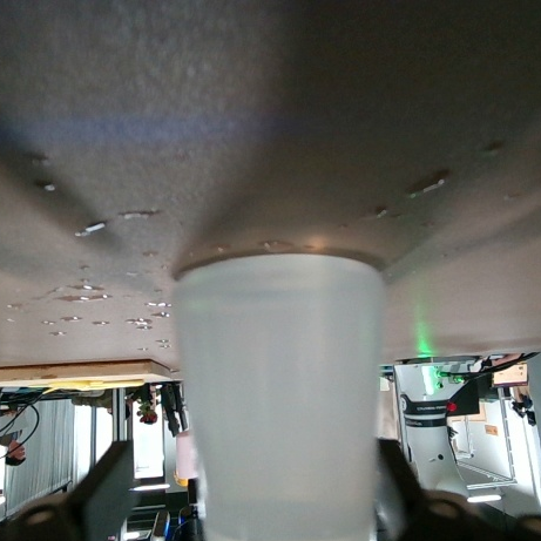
| end effector centering move for the cup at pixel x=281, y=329 (meters; positive means right and down) | 0.009, -0.052 |
| depth at the cup (meters) | 0.124 |
